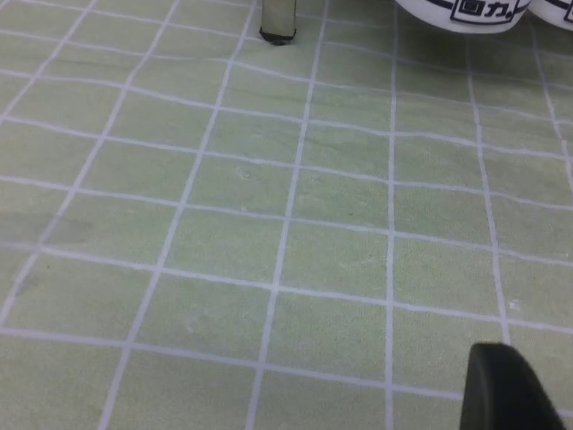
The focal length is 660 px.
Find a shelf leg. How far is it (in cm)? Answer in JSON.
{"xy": [279, 4], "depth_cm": 39.2}
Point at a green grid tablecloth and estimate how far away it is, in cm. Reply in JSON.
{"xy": [206, 216], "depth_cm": 29.6}
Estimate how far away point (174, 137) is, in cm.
33.2
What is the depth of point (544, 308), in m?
0.283
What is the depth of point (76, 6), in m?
0.411
